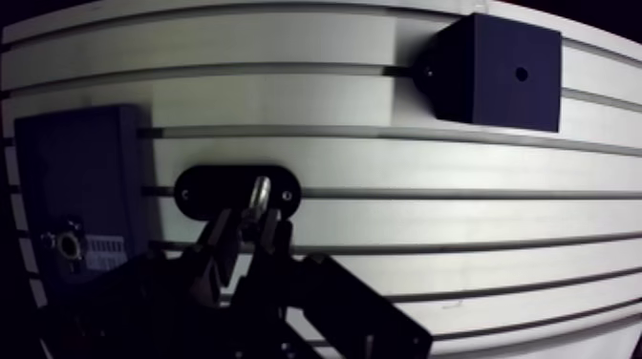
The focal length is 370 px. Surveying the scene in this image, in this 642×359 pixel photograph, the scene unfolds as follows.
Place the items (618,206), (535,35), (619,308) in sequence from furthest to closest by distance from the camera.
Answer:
(619,308) > (618,206) > (535,35)

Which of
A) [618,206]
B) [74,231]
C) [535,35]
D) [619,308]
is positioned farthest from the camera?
[619,308]

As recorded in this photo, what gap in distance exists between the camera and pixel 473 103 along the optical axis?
0.696ft

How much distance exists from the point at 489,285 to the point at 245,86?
11.41 inches

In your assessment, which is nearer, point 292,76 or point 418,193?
point 292,76

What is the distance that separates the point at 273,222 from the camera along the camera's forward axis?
16.2 centimetres

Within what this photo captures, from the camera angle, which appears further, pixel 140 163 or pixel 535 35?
pixel 140 163

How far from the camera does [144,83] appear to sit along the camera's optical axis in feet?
0.89

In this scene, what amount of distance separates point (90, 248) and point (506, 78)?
1.229 ft

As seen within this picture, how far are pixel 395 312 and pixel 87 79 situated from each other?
32.0cm

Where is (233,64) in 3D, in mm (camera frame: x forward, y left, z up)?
(275, 67, 100)

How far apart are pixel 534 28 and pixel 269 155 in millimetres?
223

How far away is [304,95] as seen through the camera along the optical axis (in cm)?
27.9

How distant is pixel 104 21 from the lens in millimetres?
260

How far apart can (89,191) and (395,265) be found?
285mm

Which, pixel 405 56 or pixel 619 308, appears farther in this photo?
pixel 619 308

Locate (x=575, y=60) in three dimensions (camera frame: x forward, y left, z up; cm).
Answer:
(27.2, -24.9, 12.4)

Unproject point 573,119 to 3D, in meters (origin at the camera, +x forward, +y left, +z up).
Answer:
(0.286, -0.247, 0.067)

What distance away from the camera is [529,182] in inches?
11.77

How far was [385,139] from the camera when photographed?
0.29 m

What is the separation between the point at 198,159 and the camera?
28.8cm

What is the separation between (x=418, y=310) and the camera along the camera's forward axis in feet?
1.07

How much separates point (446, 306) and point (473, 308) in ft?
0.10
